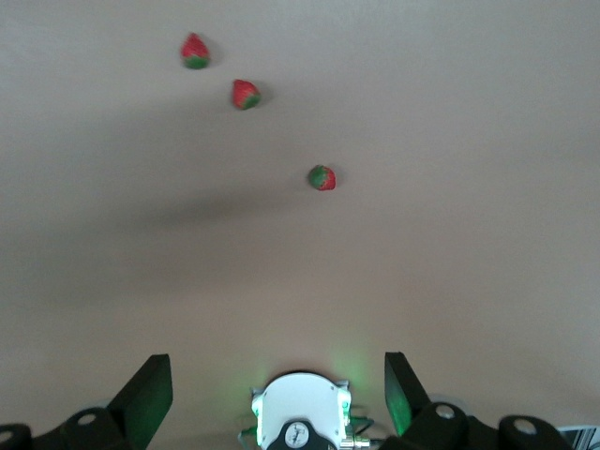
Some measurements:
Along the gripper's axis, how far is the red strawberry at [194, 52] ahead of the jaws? 27.6 cm
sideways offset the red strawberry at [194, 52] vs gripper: 10.9 cm to the left
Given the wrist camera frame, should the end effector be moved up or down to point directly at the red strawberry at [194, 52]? up
